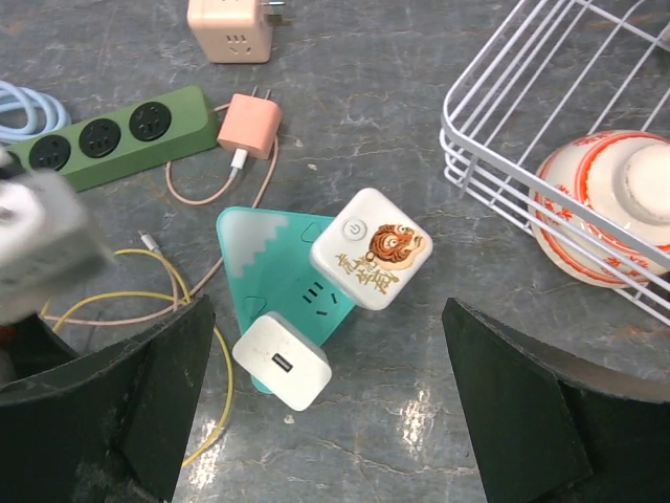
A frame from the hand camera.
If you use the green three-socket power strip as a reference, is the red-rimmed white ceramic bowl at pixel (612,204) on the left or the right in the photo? right
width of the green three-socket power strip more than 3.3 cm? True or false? True.
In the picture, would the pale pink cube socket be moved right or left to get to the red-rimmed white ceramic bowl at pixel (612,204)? right
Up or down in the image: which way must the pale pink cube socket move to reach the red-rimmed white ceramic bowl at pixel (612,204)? down
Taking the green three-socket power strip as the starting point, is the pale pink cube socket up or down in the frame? up
